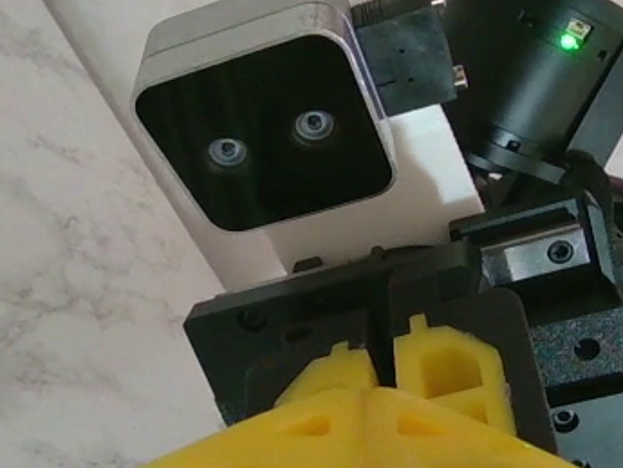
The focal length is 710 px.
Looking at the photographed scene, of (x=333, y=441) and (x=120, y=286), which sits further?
(x=120, y=286)

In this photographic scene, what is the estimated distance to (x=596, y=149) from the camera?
8.93 inches

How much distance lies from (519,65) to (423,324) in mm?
99

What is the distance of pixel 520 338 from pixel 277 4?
0.245 feet

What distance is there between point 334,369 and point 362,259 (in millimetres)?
38

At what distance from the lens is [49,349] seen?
1.349 ft

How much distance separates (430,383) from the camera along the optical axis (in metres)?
0.128

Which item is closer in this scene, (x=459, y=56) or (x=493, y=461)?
(x=493, y=461)

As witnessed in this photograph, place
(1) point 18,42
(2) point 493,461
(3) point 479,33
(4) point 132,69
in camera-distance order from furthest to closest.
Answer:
(4) point 132,69
(1) point 18,42
(3) point 479,33
(2) point 493,461

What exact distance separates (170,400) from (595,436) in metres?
0.374

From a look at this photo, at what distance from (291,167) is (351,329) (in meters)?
0.036

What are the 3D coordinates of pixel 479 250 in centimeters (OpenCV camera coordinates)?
(3.7, 0.4, 15.6)

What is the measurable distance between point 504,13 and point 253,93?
0.345 feet

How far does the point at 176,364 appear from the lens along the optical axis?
0.533 m

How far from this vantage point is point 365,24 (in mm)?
130

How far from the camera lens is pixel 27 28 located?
2.215 ft

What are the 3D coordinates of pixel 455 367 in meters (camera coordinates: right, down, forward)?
(0.026, 0.024, 0.128)

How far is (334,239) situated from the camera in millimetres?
174

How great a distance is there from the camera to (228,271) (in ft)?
2.510

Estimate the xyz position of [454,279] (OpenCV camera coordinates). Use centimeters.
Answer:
(2.9, 0.9, 14.4)

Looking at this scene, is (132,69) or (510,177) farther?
(132,69)

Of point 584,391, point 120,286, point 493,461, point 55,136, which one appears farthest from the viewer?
point 55,136

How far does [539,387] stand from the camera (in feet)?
0.390
